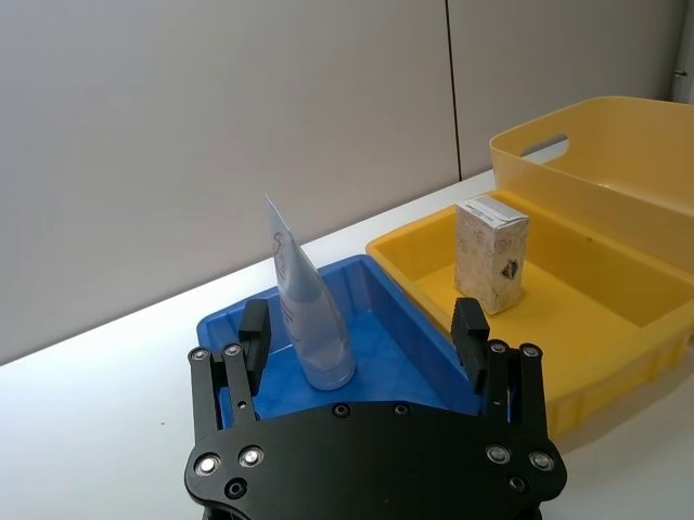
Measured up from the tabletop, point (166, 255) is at 5.3 cm.
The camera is 30.3 cm above the tabletop.
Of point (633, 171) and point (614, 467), point (633, 171) is higher.
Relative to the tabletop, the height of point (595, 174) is 3.1 cm.
